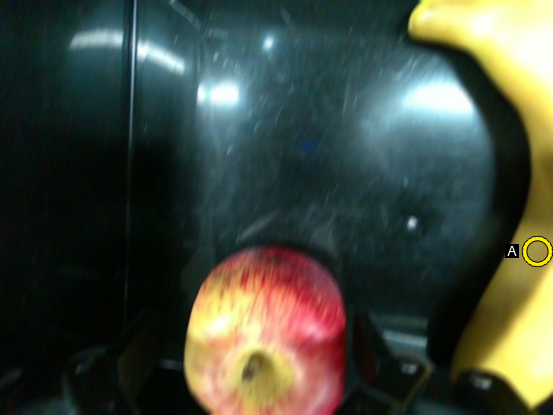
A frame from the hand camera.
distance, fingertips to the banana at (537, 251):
13 cm
